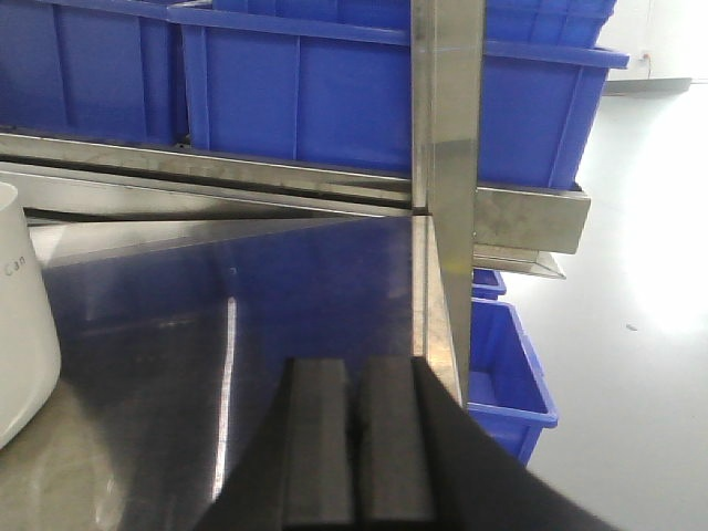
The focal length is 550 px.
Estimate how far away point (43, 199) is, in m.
0.575
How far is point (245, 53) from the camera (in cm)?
56.0
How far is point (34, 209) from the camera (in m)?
0.582
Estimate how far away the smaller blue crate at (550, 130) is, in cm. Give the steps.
Real size ≈ 14.0 cm
Endpoints: (546, 186), (557, 46)
Size in the image = √((557 - 546)² + (186 - 46)²) = 140 px
Depth = focal length · real size / size in the image = 550 · 14.0 / 140 = 55.0 cm
